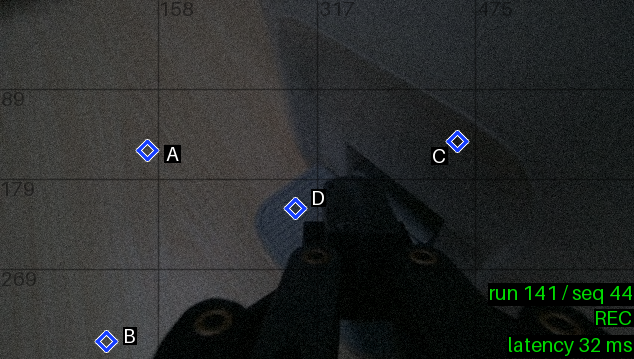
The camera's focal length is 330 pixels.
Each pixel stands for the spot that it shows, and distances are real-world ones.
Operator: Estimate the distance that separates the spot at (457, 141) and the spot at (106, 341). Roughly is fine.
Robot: Approximately 0.12 meters
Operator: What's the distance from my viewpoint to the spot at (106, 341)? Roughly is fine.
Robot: Approximately 0.11 meters
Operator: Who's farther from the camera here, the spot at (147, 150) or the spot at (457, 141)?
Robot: The spot at (147, 150)
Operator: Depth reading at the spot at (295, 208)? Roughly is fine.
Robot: Approximately 0.11 meters
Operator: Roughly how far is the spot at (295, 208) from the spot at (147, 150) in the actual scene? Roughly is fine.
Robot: Approximately 0.09 meters
